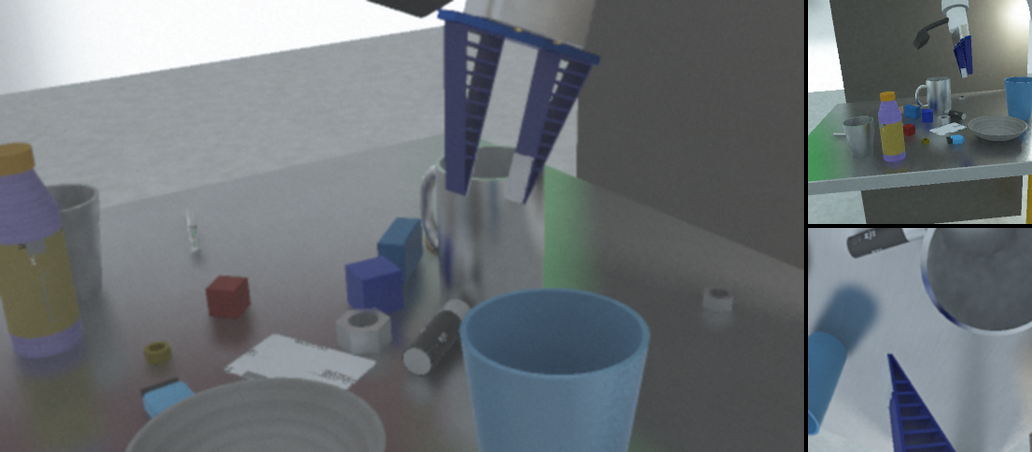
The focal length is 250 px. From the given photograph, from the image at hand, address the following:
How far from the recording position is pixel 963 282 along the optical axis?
165 mm

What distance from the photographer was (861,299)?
256 millimetres

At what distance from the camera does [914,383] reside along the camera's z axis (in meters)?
0.325

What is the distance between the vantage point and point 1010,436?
379 mm

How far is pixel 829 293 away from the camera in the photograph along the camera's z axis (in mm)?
256

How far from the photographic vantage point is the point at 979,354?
28.1cm

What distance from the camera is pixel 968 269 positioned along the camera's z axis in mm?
186
